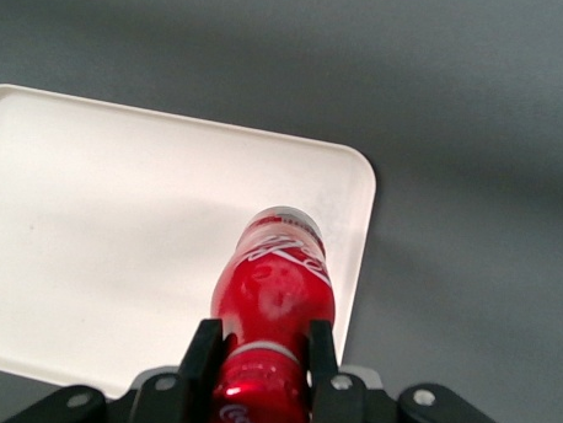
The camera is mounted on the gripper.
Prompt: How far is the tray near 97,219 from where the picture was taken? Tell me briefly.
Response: Close to 17.2 in.

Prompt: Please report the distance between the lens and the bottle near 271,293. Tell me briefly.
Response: It's about 6.1 in away.

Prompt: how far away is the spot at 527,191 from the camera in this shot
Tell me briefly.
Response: Estimated at 15.6 in.

